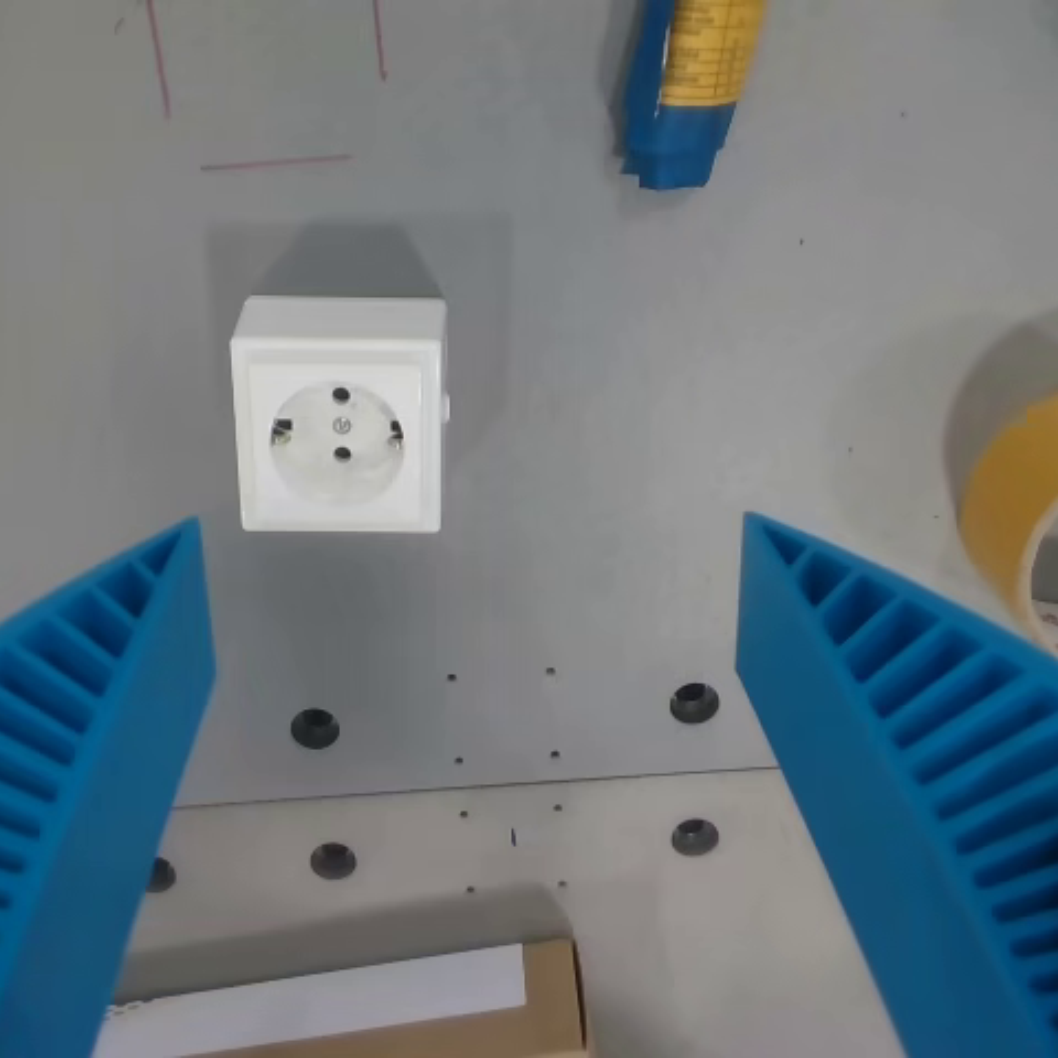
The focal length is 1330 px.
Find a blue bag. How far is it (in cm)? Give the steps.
Location: (684, 84)
Endpoints: (624, 77), (736, 101)
Span in the image = sqrt((736 - 624)^2 + (101 - 77)^2) = 115 px
Real span ≈ 3.3 cm
Distance from the camera = focal length * real span / span in the image = 1330 * 3.3 / 115 = 38.2 cm
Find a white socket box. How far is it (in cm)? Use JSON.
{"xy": [340, 415], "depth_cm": 40.6}
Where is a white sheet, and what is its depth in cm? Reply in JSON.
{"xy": [353, 1003], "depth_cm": 52.6}
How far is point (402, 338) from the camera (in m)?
0.39
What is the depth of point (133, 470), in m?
0.45
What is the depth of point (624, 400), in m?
0.44
